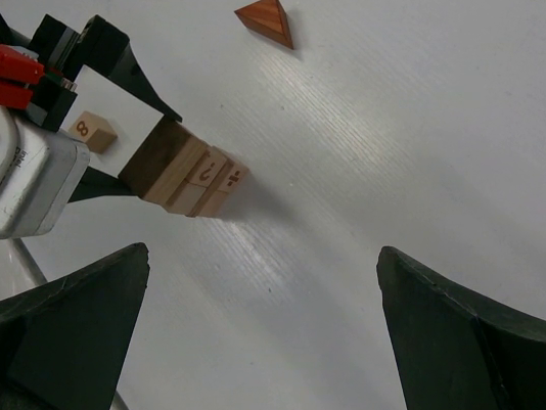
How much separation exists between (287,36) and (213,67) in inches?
3.48

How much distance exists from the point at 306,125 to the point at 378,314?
17.6cm

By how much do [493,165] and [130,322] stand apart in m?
0.29

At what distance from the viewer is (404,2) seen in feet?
1.14

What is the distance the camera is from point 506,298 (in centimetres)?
29.9

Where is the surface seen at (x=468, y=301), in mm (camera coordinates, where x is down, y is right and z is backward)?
(22, 45, -92)

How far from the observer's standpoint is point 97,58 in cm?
19.4

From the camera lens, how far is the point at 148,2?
443mm

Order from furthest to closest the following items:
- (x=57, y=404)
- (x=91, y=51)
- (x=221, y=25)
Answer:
(x=221, y=25)
(x=91, y=51)
(x=57, y=404)

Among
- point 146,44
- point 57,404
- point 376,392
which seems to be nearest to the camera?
point 57,404

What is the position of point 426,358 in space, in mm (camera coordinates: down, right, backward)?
(38, 39, -100)

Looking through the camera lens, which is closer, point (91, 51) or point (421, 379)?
point (421, 379)

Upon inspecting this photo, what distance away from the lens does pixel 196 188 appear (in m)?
0.33

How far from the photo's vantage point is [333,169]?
13.94 inches

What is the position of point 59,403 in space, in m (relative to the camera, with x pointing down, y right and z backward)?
(0.045, -0.049, -0.092)

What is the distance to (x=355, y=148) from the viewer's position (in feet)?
1.15

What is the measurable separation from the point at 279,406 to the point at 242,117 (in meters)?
0.27

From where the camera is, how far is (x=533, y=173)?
0.988 feet

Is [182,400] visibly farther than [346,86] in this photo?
Yes

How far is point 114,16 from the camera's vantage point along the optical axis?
45.9 cm

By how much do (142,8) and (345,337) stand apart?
404mm

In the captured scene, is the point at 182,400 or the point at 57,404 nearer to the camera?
the point at 57,404

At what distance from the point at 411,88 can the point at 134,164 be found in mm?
233
